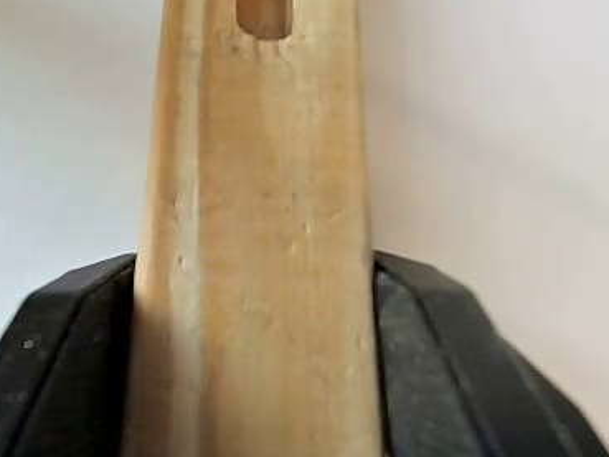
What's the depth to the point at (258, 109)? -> Approx. 9.2 centimetres.
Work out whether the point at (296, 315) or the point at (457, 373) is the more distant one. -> The point at (296, 315).
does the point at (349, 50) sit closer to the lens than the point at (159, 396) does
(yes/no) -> No.
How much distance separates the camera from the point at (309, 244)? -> Approx. 8.6 centimetres.
